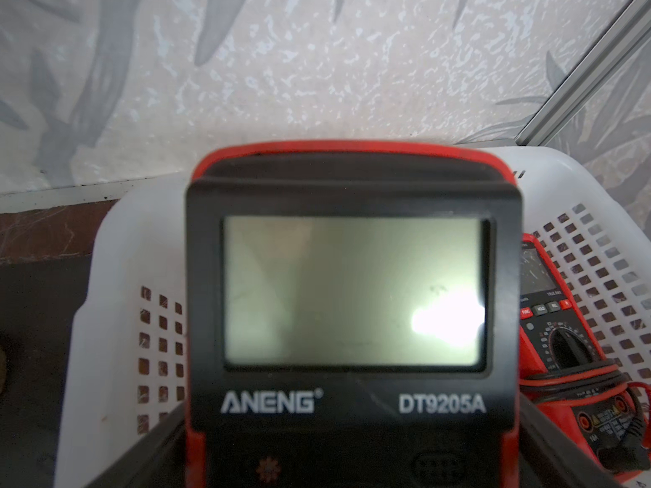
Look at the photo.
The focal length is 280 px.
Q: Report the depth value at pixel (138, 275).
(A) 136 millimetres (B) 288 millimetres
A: (A) 136 millimetres
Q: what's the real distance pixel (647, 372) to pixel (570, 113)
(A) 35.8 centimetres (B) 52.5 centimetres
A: (A) 35.8 centimetres
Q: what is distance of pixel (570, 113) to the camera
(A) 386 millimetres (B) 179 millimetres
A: (A) 386 millimetres
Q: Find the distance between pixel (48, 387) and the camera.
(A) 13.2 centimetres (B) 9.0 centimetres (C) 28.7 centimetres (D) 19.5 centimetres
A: (D) 19.5 centimetres
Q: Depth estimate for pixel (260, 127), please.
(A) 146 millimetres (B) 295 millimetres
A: (B) 295 millimetres
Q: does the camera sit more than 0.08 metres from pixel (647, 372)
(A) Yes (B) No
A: (A) Yes
